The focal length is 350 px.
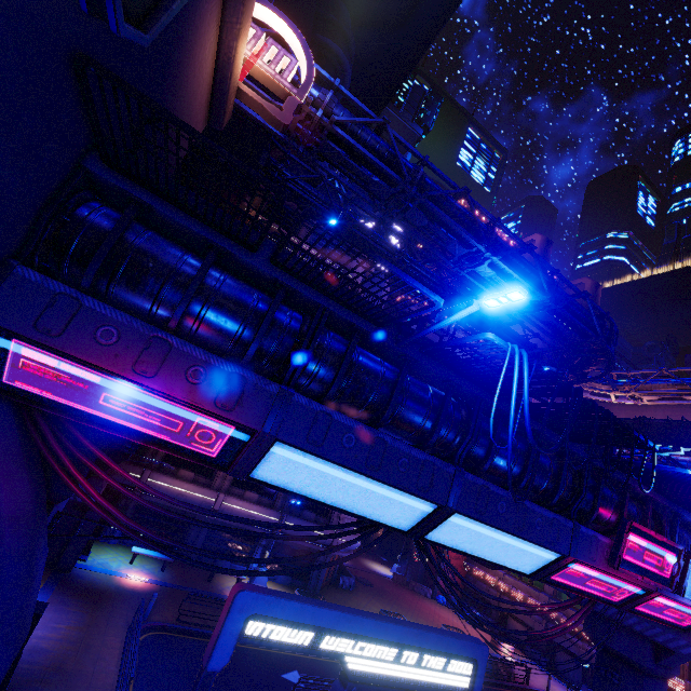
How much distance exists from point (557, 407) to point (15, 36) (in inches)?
449

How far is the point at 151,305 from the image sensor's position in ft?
21.6

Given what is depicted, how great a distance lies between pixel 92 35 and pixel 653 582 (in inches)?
759

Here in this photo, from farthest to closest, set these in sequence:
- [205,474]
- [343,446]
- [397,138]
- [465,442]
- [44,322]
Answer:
1. [205,474]
2. [397,138]
3. [465,442]
4. [343,446]
5. [44,322]

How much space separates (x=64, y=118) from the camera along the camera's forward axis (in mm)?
4980

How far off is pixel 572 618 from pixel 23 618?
15.1m

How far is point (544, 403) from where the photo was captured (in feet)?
28.9

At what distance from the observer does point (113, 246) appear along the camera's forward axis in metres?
6.13

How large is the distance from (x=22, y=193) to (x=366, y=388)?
683cm

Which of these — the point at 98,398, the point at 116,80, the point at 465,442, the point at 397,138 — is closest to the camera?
the point at 116,80

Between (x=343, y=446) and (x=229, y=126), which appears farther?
(x=229, y=126)

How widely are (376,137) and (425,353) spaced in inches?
450

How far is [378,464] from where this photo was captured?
7.80 m

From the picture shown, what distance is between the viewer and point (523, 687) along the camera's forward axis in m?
24.9

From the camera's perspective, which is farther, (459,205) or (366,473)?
(459,205)

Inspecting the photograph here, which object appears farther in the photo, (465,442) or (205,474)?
(205,474)

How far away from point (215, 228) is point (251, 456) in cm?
459

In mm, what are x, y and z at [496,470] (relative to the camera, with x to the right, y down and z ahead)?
(4305, 3564, 9875)

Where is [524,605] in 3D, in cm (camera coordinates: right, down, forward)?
(562, 816, 1086)

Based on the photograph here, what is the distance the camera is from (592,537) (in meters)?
10.8

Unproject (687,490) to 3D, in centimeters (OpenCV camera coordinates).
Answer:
(1085, 461, 1097)

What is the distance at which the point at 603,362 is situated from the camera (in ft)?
77.0

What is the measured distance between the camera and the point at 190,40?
732 cm
